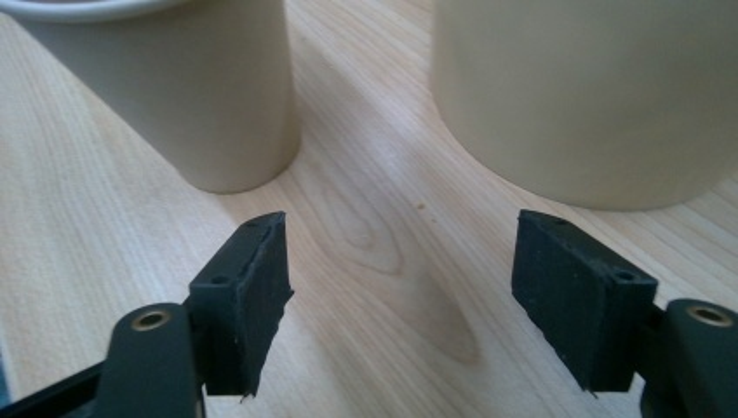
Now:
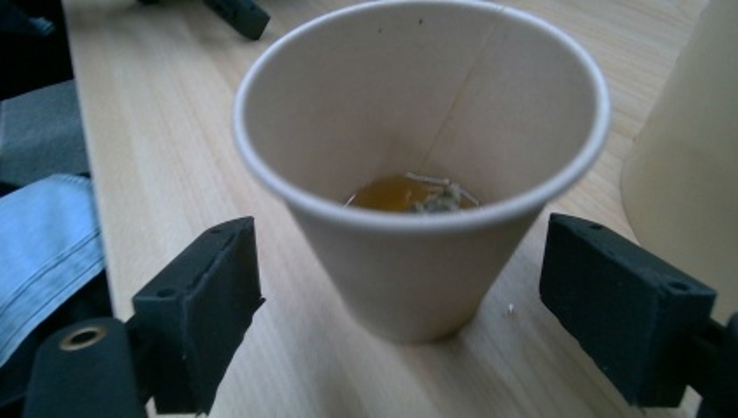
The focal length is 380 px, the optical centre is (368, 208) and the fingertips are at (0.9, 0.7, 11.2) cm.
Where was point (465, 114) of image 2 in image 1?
out of view
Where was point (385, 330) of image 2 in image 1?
[210, 176]
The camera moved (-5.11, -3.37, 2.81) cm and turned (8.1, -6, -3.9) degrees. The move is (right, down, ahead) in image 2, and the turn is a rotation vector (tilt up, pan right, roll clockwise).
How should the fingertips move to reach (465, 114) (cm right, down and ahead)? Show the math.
Match in image 1: out of view, so can't triangulate
Estimated depth ≈ 12.0 cm
Right of the camera = (x − centre x) × depth ÷ focal length = (465 − 368) × 12.0 ÷ 380 = 3.1 cm
Down from the camera = (y − centre y) × depth ÷ focal length = (114 − 208) × 12.0 ÷ 380 = -3.0 cm
Offset = (right, down, depth) − fingertips = (3.1, -3.0, 12.0) − (0.9, 0.7, 11.2) = (2.2, -3.7, 0.8) cm
Between the fingers? no
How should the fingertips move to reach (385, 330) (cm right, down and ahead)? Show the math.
Match in image 1: (210, 176)
Lens distortion: small
Without the rotation = (210, 176) rotated by (-8.1, 6, 3.9) degrees = (256, 221)
Parallax in x = 256 − 385 = -129 px
Pixels from centre = 256 − 368 = -112 px
Depth = (focal length × move right − pixels from centre × move ahead) ÷ parallax = (380 × (-5.11) − (-112) × 2.81) ÷ (-129) = (-1941.8 − (-314.72)) ÷ (-129) = -1627.08 ÷ (-129) = 12.6 cm
Right of the camera = (x − centre x) × depth ÷ focal length = (385 − 368) × 12.6 ÷ 380 = 0.6 cm
Down from the camera = (y − centre y) × depth ÷ focal length = (330 − 208) × 12.6 ÷ 380 = 4.0 cm
Offset = (right, down, depth) − fingertips = (0.6, 4.0, 12.6) − (0.9, 0.7, 11.2) = (-0.3, 3.3, 1.4) cm
Between the fingers? no
